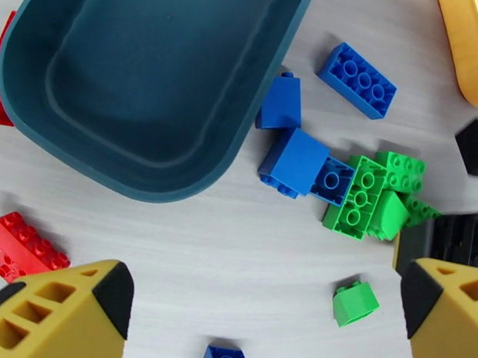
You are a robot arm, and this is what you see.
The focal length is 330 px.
When adding a border on one side to centre the blue brick seen at (347, 73), which side is left without a border, left or right?
A) left
B) right
A) left
If the gripper shifted slightly right, as seen from its camera, would its distance to the blue brick seen at (347, 73) become smaller or larger?
A) smaller
B) larger
A) smaller
